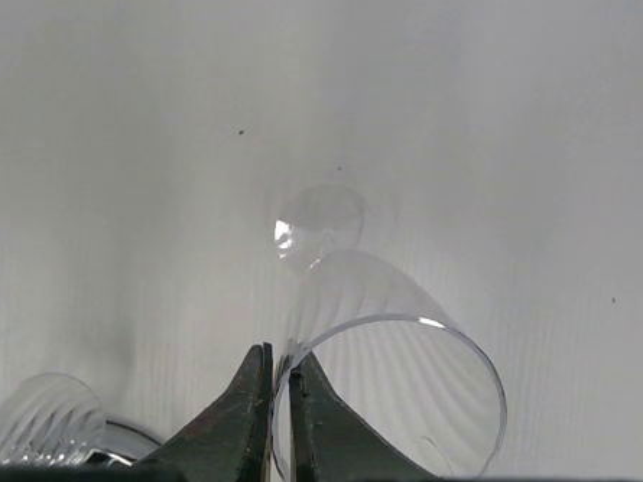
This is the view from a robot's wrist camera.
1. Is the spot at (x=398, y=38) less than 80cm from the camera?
Yes
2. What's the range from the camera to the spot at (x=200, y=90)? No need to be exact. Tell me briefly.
33cm from the camera.
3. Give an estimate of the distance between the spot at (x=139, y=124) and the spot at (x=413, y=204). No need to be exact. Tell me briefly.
About 17cm, straight-line.
